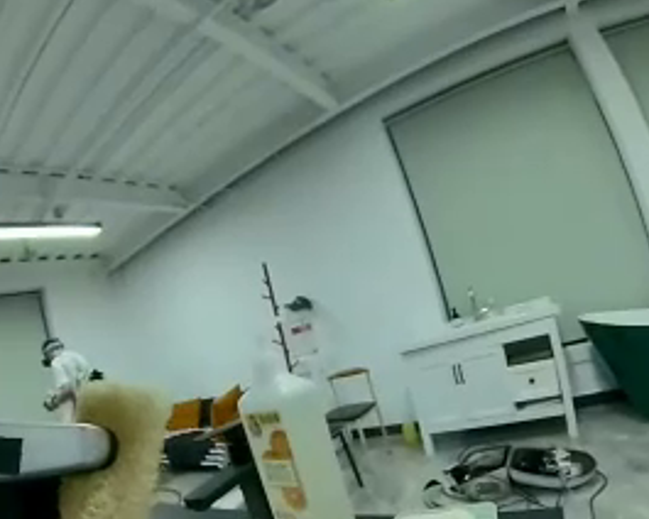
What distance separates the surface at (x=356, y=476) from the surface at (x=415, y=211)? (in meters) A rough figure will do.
2.1 m
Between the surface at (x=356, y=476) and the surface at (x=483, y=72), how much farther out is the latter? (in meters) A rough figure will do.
0.7 m
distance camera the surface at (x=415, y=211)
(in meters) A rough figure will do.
3.1 m
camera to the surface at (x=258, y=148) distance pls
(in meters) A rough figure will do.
3.6 m
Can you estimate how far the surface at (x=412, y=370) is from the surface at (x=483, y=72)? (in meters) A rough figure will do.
2.4 m
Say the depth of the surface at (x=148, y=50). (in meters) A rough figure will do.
2.1 m
